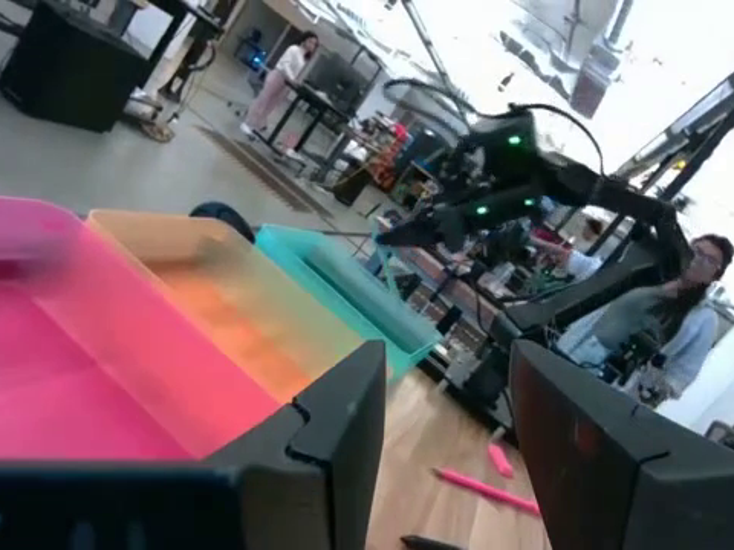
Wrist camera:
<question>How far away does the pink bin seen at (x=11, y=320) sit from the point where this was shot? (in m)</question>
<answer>0.351 meters</answer>
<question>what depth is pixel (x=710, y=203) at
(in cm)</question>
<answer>437.1 centimeters</answer>
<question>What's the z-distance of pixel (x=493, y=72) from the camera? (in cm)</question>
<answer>479.6 centimeters</answer>
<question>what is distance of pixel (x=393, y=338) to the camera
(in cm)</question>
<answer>78.1 centimeters</answer>
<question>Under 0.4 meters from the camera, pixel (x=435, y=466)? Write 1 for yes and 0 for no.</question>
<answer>0</answer>
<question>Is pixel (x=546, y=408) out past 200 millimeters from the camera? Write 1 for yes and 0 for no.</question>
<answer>0</answer>
